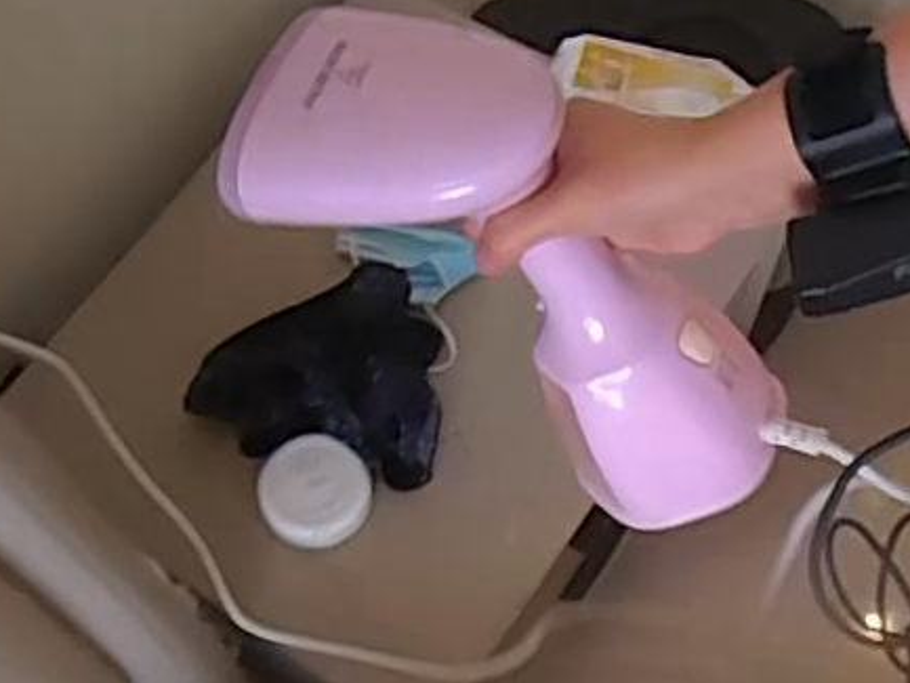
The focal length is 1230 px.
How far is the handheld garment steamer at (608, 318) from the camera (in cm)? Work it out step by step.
Opposite edges: (271, 50), (775, 454)
True span ~ 29.8 cm
Span in pixels = sqrt((775 - 271)**2 + (454 - 50)**2) = 646 px
Distance from the camera = focal length * true span / span in pixels = 1230 * 29.8 / 646 = 56.7 cm
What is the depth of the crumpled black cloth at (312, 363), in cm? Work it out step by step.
Opposite edges: (182, 402), (440, 402)
True span ~ 17.3 cm
Span in pixels = 440 - 182 = 258 px
Distance from the camera = focal length * true span / span in pixels = 1230 * 17.3 / 258 = 82.5 cm
